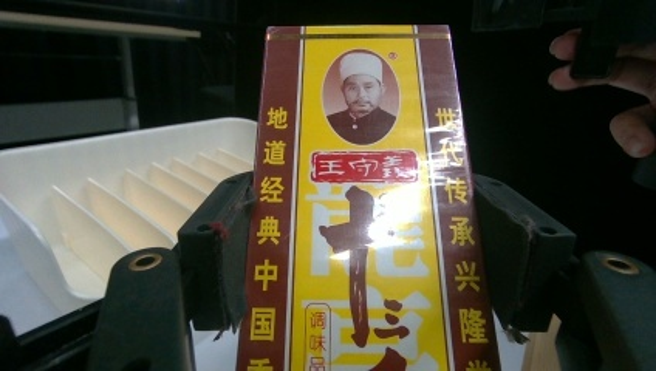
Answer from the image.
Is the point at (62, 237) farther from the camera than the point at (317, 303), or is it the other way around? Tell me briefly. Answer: Looks like the point at (62, 237).
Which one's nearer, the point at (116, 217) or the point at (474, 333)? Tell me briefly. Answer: That's the point at (474, 333).
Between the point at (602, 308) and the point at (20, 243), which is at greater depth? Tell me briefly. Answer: the point at (20, 243)
